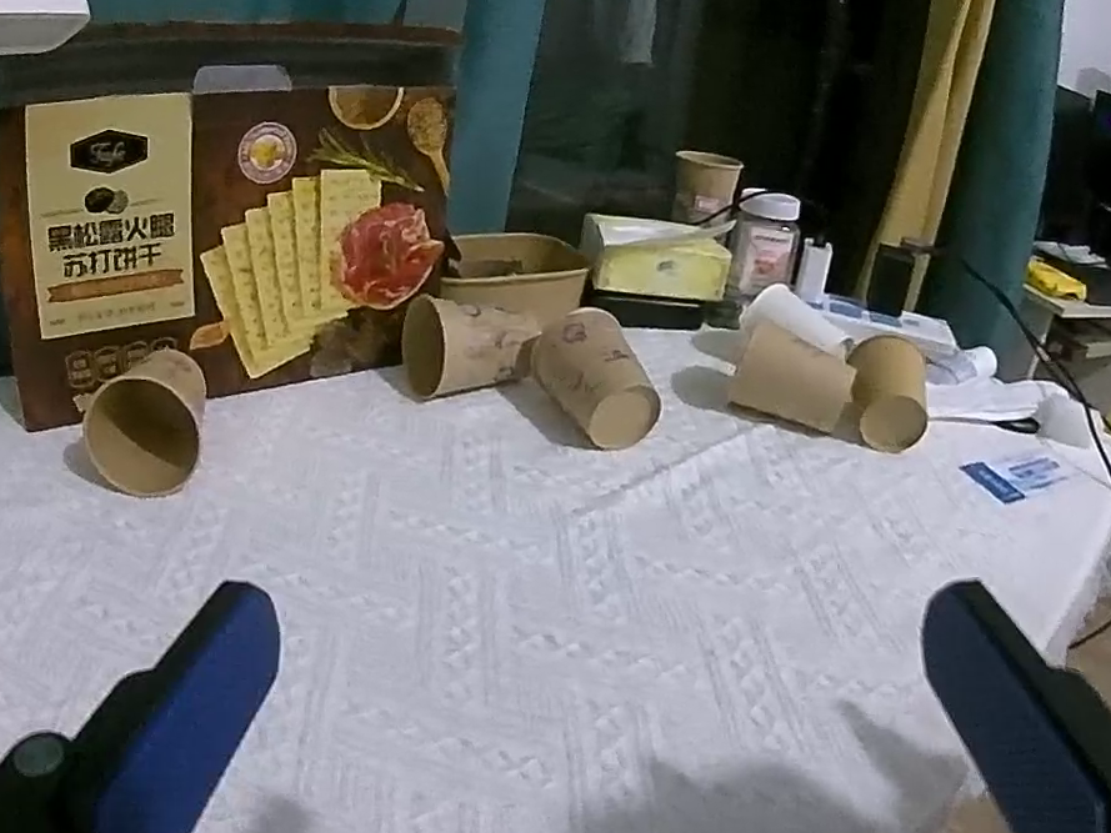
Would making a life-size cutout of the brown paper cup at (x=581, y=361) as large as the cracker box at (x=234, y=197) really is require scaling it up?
yes
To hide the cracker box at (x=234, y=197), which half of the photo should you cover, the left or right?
left
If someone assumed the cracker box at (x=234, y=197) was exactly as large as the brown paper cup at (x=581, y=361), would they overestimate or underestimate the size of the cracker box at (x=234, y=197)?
underestimate
